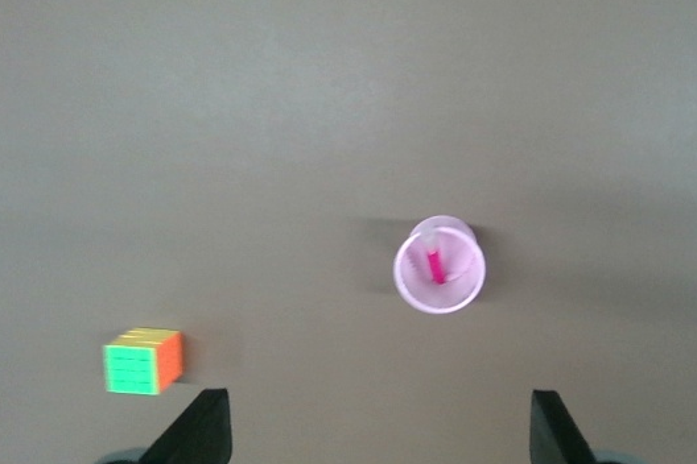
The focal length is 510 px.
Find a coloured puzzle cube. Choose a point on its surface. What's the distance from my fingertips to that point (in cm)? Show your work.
Where the fingertips would meet: at (380, 422), depth ≈ 16.4 cm
Coloured puzzle cube: at (144, 360), depth ≈ 59.9 cm
Forward = object depth − fingertip depth = 59.9 − 16.4 = 43.5 cm
Right of the fingertips ≈ -30.6 cm
Down from the fingertips ≈ 9.2 cm
Distance = √(forward² + right² + down²) = √(43.5² + (-30.6)² + 9.2²) = 54.0 cm
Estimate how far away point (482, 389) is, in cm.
63.6
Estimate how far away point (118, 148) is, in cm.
61.7
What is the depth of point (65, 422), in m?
0.688
